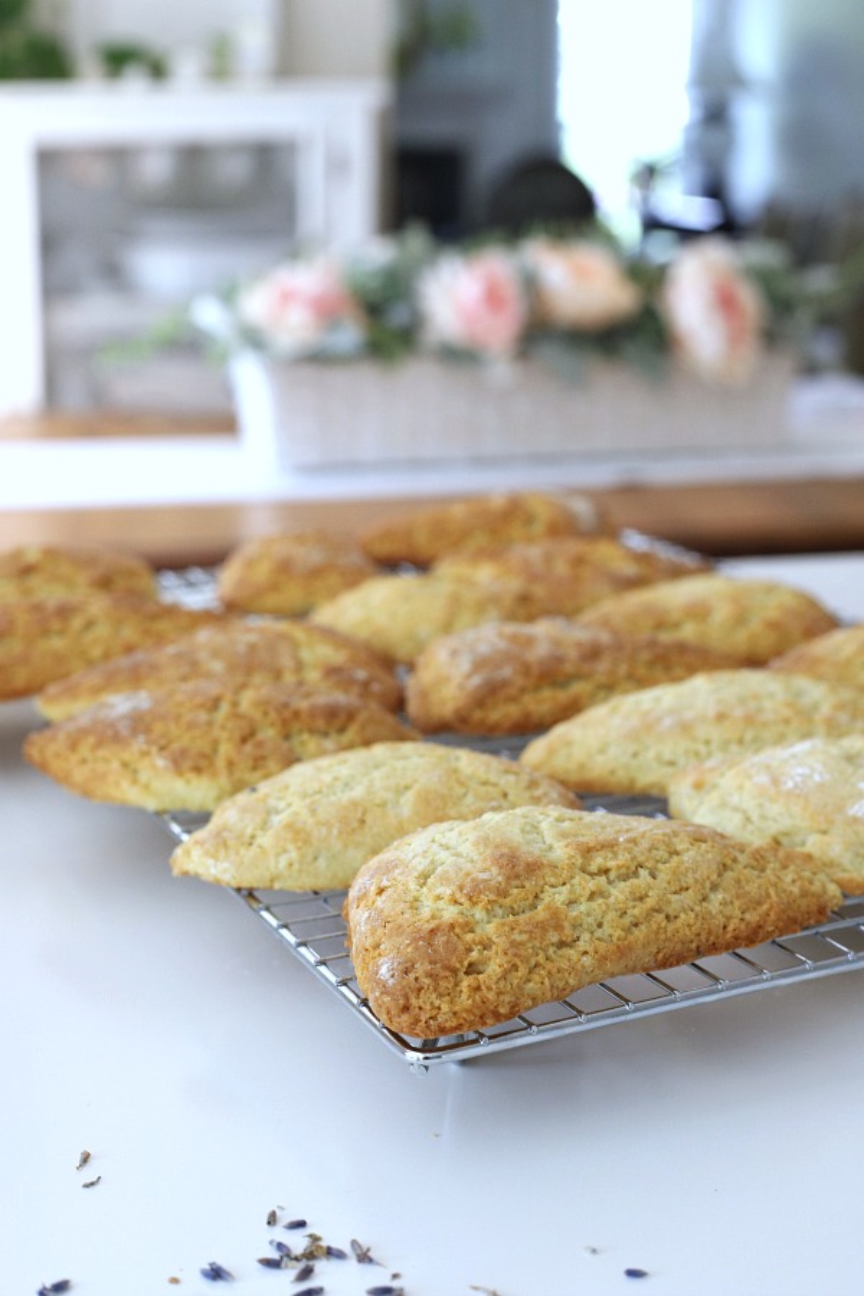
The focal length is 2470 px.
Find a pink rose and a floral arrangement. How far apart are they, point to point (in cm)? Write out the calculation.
Pink rose: at (713, 311), depth ≈ 228.5 cm
Floral arrangement: at (519, 304), depth ≈ 226.0 cm
Difference in the image plane ≈ 18.1 cm
Depth difference = 228.5 - 226.0 = 2.5 cm
Straight-line distance = sqrt(difference in the image plane^2 + depth difference^2) = sqrt(18.1^2 + 2.5^2) = 18.3 cm
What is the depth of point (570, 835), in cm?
132.8
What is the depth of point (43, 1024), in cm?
133.7
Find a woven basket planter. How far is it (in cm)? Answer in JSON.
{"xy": [493, 414], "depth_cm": 231.1}
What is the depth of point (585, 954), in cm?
128.6
